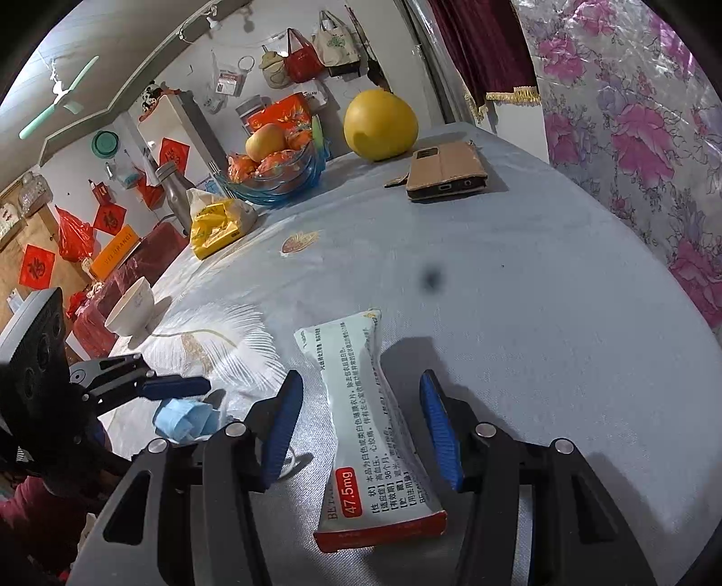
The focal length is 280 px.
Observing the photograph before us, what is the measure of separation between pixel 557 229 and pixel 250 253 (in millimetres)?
357

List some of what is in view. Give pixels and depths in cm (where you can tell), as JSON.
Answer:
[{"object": "mask", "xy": [185, 419], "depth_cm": 13.8}, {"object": "crushed white medicine box", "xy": [366, 406], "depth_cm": 10.6}, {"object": "white bowl", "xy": [131, 307], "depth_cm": 32.9}, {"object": "flowered cover", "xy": [632, 135]}]

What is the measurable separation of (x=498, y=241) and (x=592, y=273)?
0.073m

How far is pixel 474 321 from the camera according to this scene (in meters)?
0.144

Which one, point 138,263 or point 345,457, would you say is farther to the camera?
point 138,263

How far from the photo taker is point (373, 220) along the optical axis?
0.277 meters

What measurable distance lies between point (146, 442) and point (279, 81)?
2534 millimetres

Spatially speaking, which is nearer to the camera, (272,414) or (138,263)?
(272,414)

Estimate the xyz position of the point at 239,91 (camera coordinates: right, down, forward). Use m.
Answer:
(-1.089, -1.890, 1.712)

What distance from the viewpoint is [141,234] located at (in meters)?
2.188

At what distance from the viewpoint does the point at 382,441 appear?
0.098m

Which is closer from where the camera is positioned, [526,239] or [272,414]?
[272,414]

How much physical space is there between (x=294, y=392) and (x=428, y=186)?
0.738 feet

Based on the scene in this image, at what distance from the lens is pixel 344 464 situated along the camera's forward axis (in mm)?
95

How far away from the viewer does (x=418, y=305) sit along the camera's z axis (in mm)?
170

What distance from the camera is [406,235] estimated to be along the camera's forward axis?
231 millimetres

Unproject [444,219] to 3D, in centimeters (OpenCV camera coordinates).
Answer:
(7.0, -7.5, 22.7)

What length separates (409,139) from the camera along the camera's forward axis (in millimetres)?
408
